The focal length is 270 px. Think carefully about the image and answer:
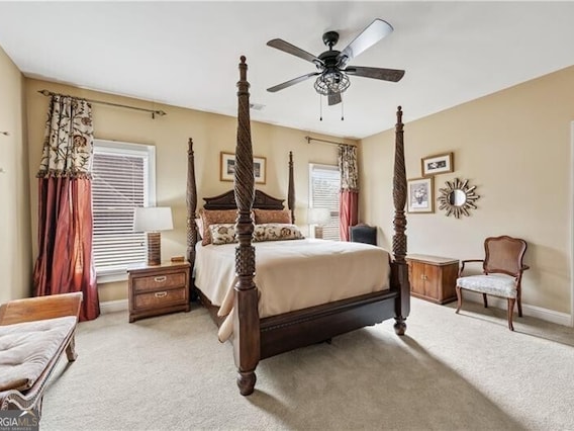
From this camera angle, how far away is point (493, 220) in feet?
11.2

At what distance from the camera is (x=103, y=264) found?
3.55m

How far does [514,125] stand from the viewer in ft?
10.5

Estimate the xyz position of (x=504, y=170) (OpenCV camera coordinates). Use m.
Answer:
(2.77, -0.57, 3.30)

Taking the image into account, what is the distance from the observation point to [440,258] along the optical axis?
3.91m

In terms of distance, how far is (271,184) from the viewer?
4.71m

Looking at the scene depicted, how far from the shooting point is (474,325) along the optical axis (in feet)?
9.46

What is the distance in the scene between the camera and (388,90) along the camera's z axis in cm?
337

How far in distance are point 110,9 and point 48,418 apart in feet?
9.29

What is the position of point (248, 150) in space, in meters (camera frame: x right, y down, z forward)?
(-0.27, -0.46, 1.93)

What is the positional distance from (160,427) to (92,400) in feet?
2.04

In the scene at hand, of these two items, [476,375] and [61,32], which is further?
[61,32]

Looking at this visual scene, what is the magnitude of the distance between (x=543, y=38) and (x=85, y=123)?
4.85 meters

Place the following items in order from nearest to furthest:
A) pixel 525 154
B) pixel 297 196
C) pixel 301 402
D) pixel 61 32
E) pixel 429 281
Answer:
pixel 301 402, pixel 61 32, pixel 525 154, pixel 429 281, pixel 297 196

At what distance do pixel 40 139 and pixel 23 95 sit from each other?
47cm

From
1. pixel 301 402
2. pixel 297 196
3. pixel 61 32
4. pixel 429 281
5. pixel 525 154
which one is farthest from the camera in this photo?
pixel 297 196

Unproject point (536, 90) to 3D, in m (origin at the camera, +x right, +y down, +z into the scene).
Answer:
(2.91, -1.46, 3.01)

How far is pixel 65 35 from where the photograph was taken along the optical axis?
243 centimetres

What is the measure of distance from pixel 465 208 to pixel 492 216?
36 cm

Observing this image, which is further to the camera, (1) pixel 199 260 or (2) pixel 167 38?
(1) pixel 199 260

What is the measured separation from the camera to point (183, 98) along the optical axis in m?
3.72

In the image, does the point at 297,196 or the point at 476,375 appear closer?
the point at 476,375

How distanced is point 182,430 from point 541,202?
406cm
